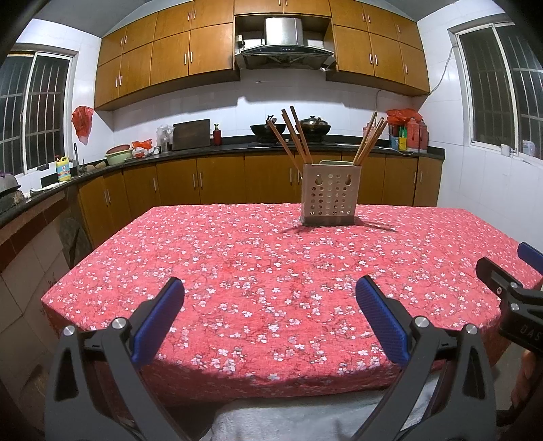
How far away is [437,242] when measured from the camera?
37.6 centimetres

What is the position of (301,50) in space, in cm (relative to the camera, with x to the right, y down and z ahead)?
(26.0, -145.5, 131.7)

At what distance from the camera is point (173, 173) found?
157.2 centimetres

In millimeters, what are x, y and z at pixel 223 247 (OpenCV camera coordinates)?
(-94, 50, 400)

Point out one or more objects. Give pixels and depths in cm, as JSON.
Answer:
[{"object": "red floral tablecloth", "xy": [272, 258], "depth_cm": 36.4}, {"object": "beige perforated utensil holder", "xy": [330, 194], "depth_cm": 46.0}]

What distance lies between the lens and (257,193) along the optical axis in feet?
5.440

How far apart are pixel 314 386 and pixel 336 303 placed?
0.119m

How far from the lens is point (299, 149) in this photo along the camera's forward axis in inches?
16.41

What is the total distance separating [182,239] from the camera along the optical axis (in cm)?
43.0

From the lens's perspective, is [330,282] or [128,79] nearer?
[330,282]

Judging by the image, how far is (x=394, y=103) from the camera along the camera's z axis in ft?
6.083

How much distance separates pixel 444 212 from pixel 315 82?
6.229ft

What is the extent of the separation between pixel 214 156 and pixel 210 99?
2.819 feet

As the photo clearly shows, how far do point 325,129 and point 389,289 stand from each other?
170.4 cm

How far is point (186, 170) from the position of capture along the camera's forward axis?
5.149 feet

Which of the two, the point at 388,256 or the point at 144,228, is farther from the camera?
the point at 144,228

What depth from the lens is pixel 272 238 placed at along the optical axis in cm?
43.2

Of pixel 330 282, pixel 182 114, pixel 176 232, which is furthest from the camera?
pixel 182 114
